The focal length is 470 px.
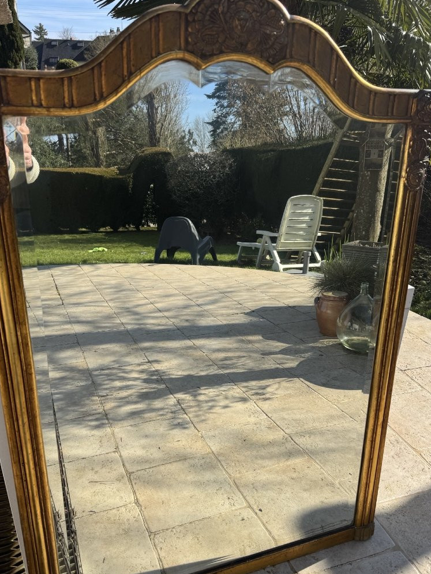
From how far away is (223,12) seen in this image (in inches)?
49.4

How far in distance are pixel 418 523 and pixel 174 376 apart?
57.3 inches

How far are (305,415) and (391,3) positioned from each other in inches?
170

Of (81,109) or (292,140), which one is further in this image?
(292,140)

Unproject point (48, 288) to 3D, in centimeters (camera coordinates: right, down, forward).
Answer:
(-51, 1, 145)

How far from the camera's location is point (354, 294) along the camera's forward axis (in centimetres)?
182

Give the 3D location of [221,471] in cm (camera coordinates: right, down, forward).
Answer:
(2, 76, 190)

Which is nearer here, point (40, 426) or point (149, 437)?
point (40, 426)

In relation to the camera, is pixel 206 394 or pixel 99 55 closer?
pixel 99 55

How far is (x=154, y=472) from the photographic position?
6.02ft

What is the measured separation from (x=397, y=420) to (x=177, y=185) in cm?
243

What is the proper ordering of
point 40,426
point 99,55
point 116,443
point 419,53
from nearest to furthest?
point 99,55 < point 40,426 < point 116,443 < point 419,53

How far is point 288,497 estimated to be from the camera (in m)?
1.97

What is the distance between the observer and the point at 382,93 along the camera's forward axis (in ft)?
4.84

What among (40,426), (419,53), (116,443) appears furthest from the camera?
(419,53)

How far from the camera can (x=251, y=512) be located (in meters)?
1.97

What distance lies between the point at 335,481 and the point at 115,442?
3.21 ft

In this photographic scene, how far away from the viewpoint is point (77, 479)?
171 centimetres

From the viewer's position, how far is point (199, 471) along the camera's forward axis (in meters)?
1.89

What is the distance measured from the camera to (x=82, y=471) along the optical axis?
5.59 ft

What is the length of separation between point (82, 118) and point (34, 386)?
78 cm

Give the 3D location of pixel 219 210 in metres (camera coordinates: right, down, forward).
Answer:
(0.01, -0.25, 1.58)

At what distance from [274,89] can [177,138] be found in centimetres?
34
